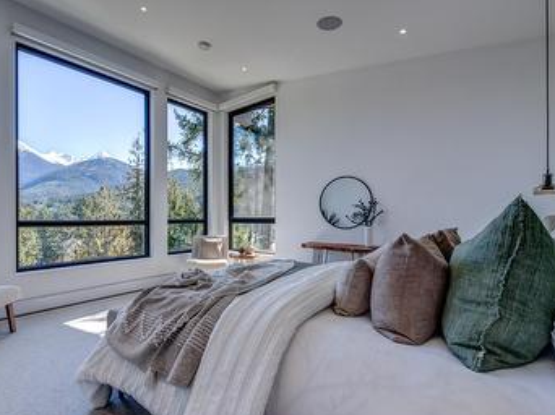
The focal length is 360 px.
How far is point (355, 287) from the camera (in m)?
1.467
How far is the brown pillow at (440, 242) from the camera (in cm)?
149.9
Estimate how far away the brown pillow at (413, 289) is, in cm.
123.6
